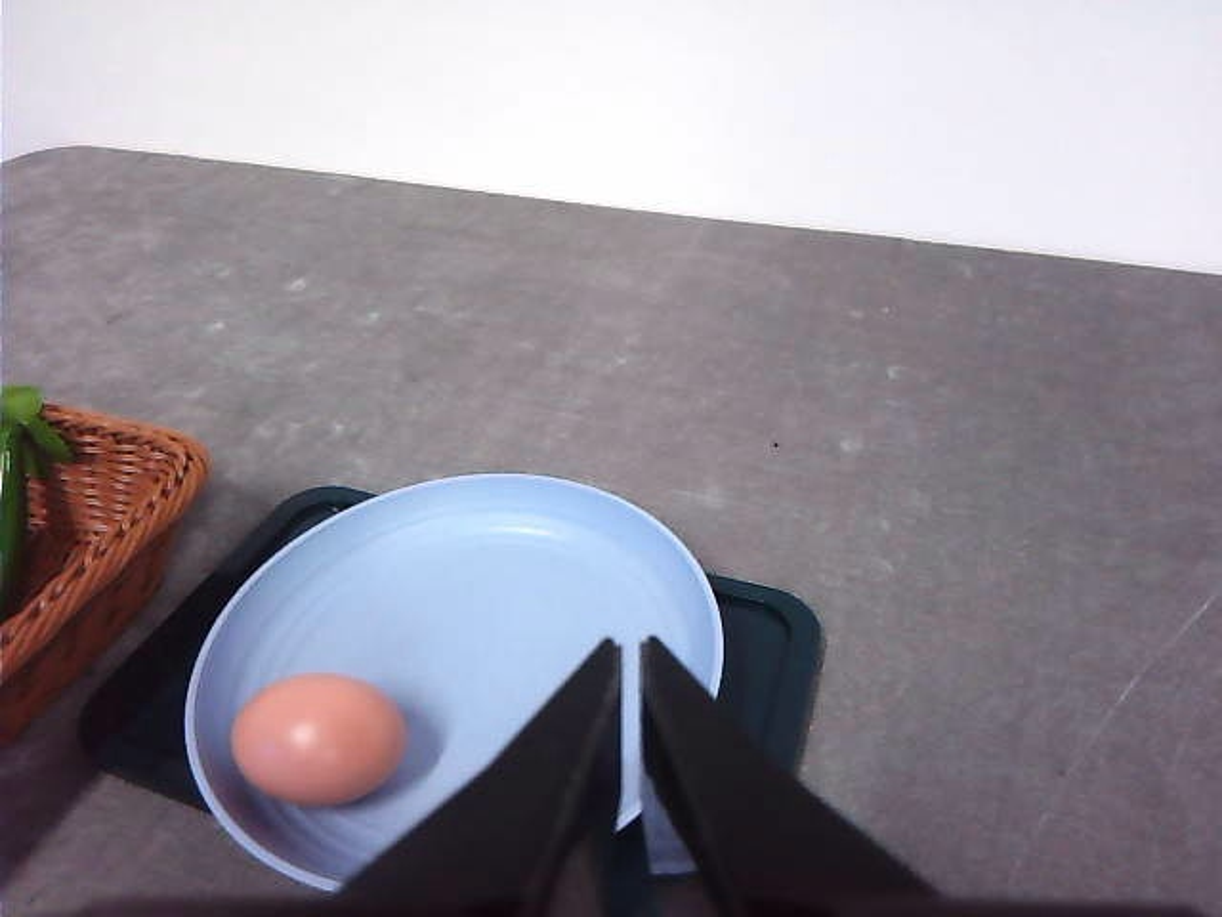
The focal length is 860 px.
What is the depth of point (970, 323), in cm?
58.6
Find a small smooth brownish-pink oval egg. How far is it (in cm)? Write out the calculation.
Position in the image: (316, 740)
Endpoints: (318, 675), (318, 805)
Size in pixels = 805 - 675 = 130 px
Physical size ≈ 4.3 cm
Depth = focal length · physical size / size in pixels = 860 · 4.3 / 130 = 28.4 cm
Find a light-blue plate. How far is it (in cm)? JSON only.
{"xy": [461, 593], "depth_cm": 38.3}
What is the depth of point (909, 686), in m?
0.355
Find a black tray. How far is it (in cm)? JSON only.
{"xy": [134, 740], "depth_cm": 33.2}
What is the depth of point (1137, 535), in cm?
42.2
